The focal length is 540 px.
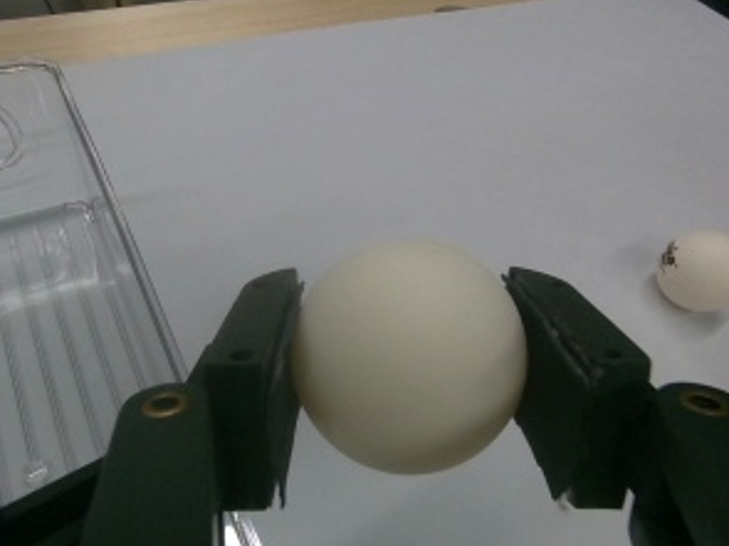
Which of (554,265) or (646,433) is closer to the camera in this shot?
(646,433)

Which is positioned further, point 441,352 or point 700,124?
point 700,124

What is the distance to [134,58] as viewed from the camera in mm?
329

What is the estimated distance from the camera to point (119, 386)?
203mm

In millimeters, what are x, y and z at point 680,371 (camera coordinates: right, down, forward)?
(147, 46, 252)

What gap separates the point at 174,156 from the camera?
0.927 ft

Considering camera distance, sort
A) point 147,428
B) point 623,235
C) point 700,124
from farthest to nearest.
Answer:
point 700,124 > point 623,235 > point 147,428

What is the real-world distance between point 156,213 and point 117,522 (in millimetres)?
229

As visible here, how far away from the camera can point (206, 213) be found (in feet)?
0.864

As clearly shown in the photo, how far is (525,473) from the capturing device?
20.9 cm

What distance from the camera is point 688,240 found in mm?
259

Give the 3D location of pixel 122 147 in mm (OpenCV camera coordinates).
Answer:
(-128, -66, 280)

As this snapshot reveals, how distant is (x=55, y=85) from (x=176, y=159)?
8.4cm

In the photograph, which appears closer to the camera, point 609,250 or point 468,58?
point 609,250

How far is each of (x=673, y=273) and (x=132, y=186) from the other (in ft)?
0.877

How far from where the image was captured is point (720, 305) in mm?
258

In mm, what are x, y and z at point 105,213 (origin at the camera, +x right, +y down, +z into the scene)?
(-124, -28, 253)

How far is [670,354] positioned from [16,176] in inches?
12.81

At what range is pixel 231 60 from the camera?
0.343 m

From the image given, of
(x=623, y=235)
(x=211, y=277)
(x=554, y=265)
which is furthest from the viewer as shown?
(x=623, y=235)

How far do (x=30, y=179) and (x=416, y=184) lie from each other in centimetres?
19.6

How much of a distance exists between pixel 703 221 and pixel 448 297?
318 mm

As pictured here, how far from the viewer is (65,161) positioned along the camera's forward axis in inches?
10.49
